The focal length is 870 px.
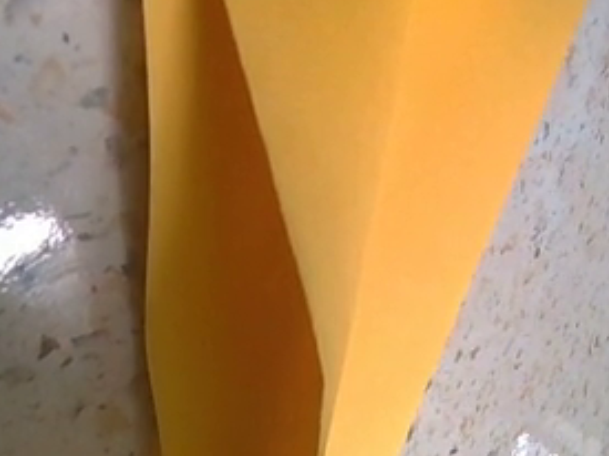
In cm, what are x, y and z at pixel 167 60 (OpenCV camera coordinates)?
(-1.2, -1.5, 7.5)

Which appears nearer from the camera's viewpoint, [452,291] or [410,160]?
[410,160]

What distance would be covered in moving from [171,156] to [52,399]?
0.081ft

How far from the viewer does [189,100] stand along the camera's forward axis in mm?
79

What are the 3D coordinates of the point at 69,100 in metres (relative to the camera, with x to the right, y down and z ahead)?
(-0.019, -0.010, 0.070)

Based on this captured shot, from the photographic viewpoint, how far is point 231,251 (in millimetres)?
88

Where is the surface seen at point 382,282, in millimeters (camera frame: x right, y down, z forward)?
(11, 8, 119)

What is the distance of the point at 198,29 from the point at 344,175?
1.17 inches

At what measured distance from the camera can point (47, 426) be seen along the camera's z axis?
0.256 ft

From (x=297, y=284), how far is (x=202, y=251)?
0.014m

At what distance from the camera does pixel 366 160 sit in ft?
0.342

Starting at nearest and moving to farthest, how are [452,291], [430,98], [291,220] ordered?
1. [291,220]
2. [430,98]
3. [452,291]

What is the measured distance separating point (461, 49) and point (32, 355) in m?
0.072

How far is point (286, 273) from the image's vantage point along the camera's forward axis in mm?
94

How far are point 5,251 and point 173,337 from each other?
0.022m

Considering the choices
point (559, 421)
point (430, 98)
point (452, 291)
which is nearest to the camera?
point (430, 98)

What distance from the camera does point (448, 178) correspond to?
0.126 m

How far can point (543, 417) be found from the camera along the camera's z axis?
0.200 metres

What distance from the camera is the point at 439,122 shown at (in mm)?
119

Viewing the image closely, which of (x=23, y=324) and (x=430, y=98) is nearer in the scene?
(x=23, y=324)

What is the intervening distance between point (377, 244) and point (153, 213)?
0.043 metres

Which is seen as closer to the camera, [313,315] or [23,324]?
[23,324]

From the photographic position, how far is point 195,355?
0.088 m
